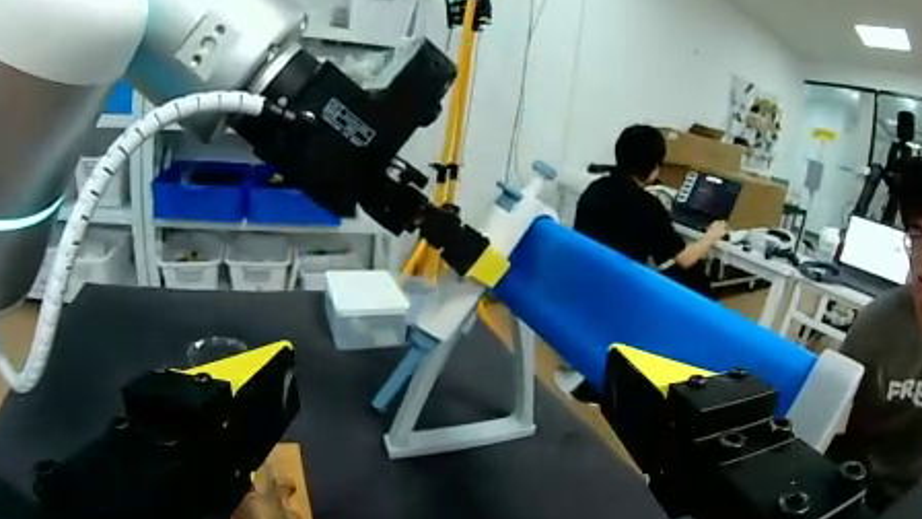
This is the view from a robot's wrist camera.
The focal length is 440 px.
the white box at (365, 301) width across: 10.9 cm
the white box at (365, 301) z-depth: 57.3 cm
